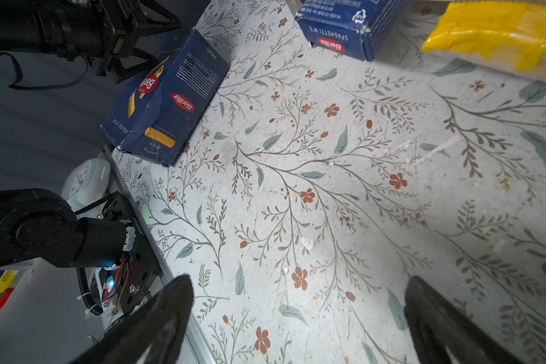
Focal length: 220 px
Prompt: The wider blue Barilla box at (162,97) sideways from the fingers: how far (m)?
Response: Left 0.198 m

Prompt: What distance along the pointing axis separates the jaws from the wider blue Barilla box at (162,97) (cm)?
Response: 25.4 cm

